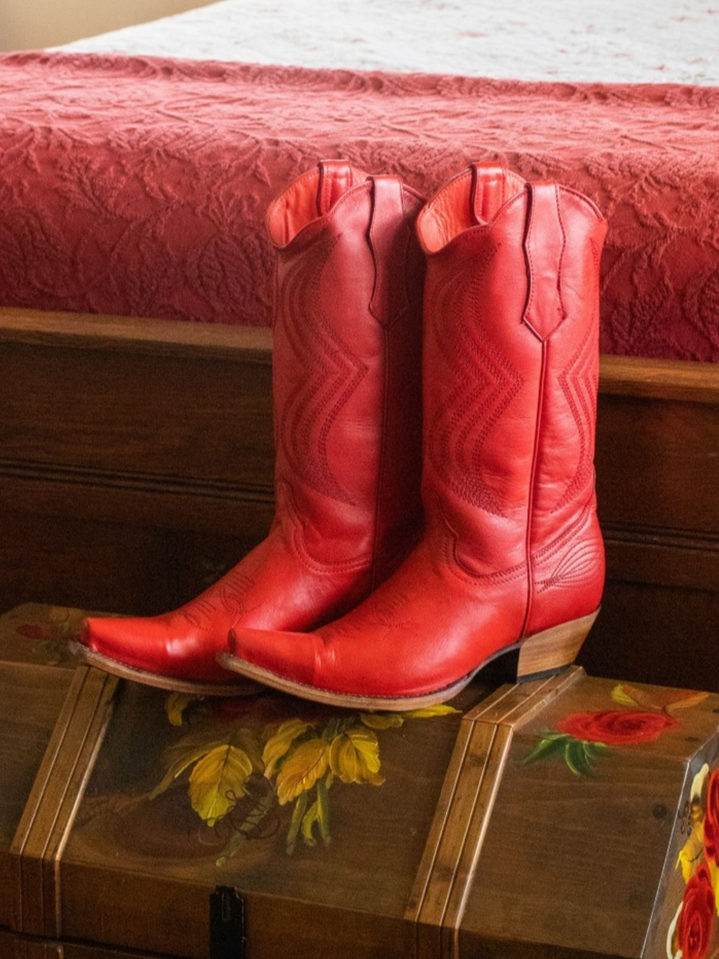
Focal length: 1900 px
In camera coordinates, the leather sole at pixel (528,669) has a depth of 1.37m.
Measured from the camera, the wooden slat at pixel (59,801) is 1.32m away.
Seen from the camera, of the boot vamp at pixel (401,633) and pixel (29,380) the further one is pixel (29,380).
